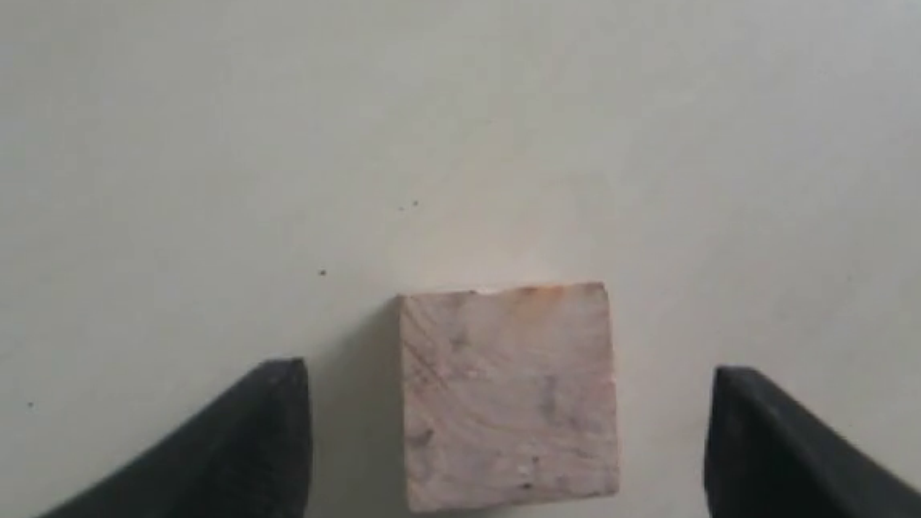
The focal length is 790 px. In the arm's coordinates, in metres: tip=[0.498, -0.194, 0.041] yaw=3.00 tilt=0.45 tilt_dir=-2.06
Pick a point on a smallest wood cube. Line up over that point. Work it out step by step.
Smallest wood cube: pixel (507, 371)
Going straight down, the gripper lands at: (499, 396)
Gap right in the picture ~ 0.001 m
Gap up in the picture ~ 0.004 m
Picture right, in the arm's axes = (cos(yaw), sin(yaw)) = (cos(3.00), sin(3.00)) = (-0.990, 0.141)
Picture up, in the arm's axes = (-sin(yaw), cos(yaw)) = (-0.141, -0.990)
Move = gap right * picture right + gap up * picture up = 0.001 * (-0.990, 0.141) + 0.004 * (-0.141, -0.990) = (-0.002, -0.004) m
Goal = tip + move = (0.498, -0.194) + (-0.002, -0.004) = (0.496, -0.198) m
Distance to move = sqrt((-0.002)**2 + (-0.004)**2) = 0.004 m
Lined up already (within 0.02 m)? 0.004 < 0.02, so yes
